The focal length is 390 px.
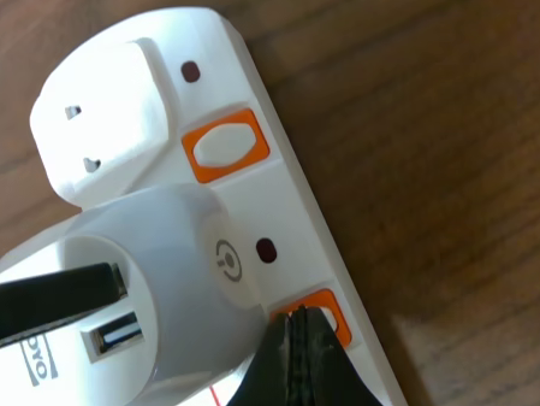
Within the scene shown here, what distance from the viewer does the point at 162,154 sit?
0.367 feet

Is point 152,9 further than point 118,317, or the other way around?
point 152,9

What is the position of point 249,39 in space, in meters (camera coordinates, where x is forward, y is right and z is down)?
(0.132, -0.007, -0.056)

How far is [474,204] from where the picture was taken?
10.9cm

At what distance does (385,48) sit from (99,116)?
8.9 centimetres

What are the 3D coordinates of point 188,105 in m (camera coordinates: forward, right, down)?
(0.111, -0.023, -0.028)

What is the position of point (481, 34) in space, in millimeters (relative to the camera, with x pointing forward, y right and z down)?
(108, 60, -48)

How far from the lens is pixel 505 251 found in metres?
0.106

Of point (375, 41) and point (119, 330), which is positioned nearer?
point (119, 330)

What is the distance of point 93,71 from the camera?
0.389ft

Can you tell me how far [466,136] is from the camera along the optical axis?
10.9cm

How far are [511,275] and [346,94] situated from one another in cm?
7.0

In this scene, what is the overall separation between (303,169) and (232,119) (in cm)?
2.9

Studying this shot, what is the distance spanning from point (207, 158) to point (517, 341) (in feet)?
0.327

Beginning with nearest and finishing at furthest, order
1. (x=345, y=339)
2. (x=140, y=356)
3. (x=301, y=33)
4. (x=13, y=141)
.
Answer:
(x=140, y=356) → (x=345, y=339) → (x=301, y=33) → (x=13, y=141)

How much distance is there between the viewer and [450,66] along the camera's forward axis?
0.363 feet

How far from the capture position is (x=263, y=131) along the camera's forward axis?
0.111 metres

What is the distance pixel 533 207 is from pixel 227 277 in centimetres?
8.5

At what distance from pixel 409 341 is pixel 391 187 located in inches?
1.82

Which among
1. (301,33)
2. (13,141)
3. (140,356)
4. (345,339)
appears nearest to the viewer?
(140,356)

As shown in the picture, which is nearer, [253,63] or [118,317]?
[118,317]

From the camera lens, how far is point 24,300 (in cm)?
6.2

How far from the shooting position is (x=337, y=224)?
122mm
